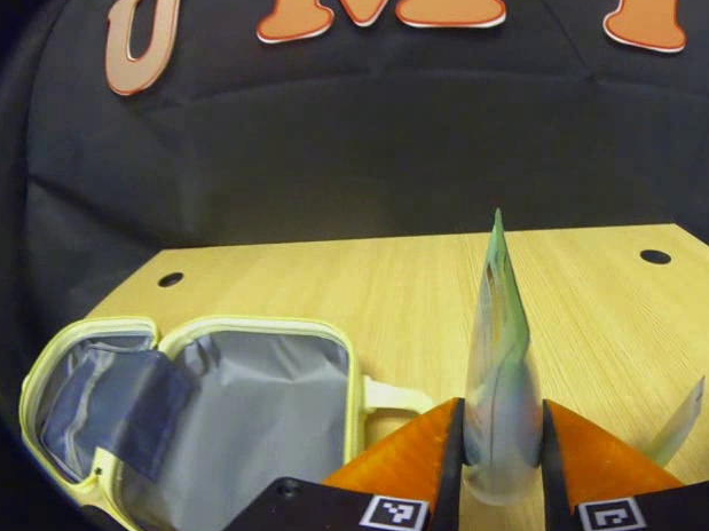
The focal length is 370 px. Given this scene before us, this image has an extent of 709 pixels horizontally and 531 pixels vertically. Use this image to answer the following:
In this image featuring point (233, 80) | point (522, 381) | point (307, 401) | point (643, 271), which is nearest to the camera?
point (522, 381)

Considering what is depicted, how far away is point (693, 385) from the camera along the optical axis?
231 mm

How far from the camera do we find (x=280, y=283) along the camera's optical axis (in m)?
0.616

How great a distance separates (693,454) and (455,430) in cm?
27.0

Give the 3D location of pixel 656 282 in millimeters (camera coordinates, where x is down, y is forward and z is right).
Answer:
(35, 394, 427)

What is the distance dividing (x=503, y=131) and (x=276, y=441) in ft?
1.871

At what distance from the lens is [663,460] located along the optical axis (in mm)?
153

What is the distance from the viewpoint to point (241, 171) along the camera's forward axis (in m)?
0.651

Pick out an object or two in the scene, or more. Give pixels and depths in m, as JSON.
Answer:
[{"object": "wooden table", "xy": [598, 309], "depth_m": 0.382}, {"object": "small suitcase", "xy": [231, 406], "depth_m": 0.353}]

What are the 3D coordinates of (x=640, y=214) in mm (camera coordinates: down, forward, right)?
(-113, 544, 546)

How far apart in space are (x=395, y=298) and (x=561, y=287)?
0.235m

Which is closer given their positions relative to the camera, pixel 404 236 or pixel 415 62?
pixel 415 62

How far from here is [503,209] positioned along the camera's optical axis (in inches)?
23.76

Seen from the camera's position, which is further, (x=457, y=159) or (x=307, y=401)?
(x=457, y=159)

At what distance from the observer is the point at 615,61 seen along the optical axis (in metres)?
0.390

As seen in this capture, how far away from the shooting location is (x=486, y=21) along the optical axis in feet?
1.344

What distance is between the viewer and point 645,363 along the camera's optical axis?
0.282m

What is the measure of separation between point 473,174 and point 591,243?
25.2 cm
